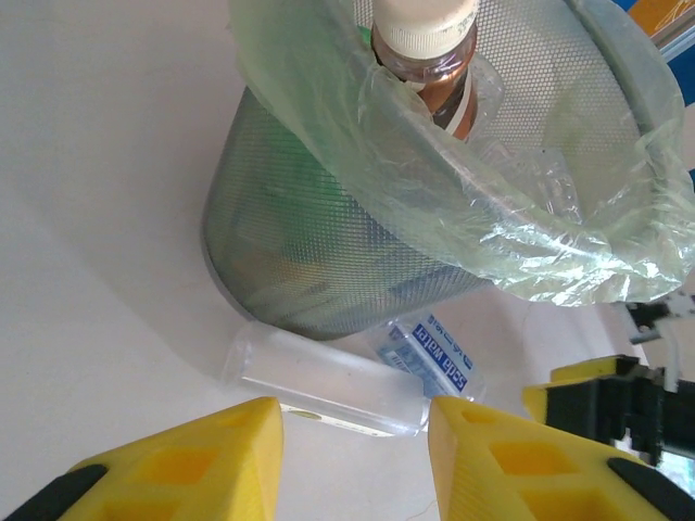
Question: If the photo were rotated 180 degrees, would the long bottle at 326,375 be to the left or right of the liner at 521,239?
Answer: right

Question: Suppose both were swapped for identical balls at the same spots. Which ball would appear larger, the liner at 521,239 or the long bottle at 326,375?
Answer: the liner

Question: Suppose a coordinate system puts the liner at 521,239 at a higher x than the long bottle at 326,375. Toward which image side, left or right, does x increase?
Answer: right

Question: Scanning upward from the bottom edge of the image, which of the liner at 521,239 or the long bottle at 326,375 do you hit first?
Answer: the long bottle

